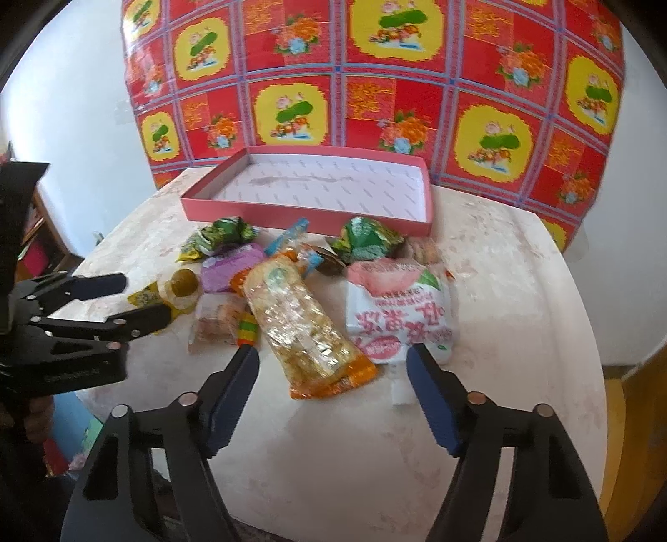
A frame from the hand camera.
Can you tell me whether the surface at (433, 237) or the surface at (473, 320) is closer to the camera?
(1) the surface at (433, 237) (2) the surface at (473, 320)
2
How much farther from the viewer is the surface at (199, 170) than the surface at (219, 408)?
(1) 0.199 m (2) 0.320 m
2
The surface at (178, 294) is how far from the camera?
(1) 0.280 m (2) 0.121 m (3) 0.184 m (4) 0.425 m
3
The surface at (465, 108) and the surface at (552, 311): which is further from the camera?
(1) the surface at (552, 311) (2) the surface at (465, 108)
2
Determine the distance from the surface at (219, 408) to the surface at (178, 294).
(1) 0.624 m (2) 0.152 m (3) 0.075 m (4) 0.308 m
2
